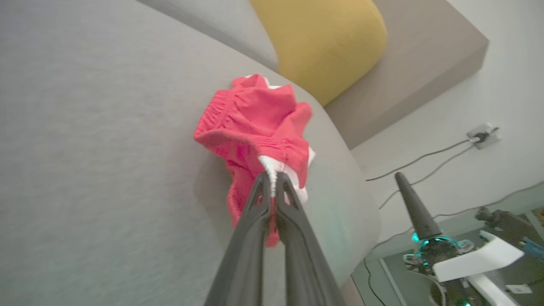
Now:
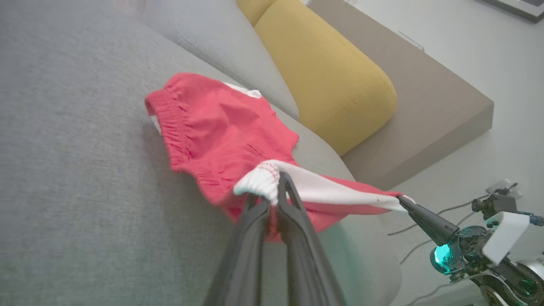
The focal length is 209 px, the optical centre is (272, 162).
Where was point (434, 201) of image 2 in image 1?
[415, 146]
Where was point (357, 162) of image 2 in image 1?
[342, 111]
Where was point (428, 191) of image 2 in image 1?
[410, 136]
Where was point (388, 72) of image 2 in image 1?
[378, 3]
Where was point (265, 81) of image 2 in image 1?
[235, 22]
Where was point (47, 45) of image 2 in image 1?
out of view
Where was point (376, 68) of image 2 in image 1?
out of view
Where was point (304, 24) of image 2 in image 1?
out of view
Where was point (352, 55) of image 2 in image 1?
out of view
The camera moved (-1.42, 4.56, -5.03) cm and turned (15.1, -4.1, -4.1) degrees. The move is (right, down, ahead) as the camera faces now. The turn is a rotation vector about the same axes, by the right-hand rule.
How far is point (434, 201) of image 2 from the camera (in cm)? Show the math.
In image 1: (415, 146)
Lens distortion: small
Without the rotation = (415, 146) rotated by (-15.1, 4.1, 4.1) degrees = (440, 214)
Parallax in y = 214 − 201 = 13 px
Pixels from centre = 214 − 162 = 52 px
Depth = (focal length × move down − pixels from centre × move ahead) ÷ parallax = (209 × 4.56 − 52 × (-5.03)) ÷ 13 = (953.04 − (-261.56)) ÷ 13 = 1214.6 ÷ 13 = 93.4 cm
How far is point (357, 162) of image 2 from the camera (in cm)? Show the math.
In image 1: (342, 111)
Lens distortion: small
Without the rotation = (342, 111) rotated by (-15.1, 4.1, 4.1) degrees = (359, 172)
Parallax in y = 172 − 162 = 10 px
Pixels from centre = 172 − 162 = 10 px
Depth = (focal length × move down − pixels from centre × move ahead) ÷ parallax = (209 × 4.56 − 10 × (-5.03)) ÷ 10 = (953.04 − (-50.3)) ÷ 10 = 1003.34 ÷ 10 = 100.3 cm
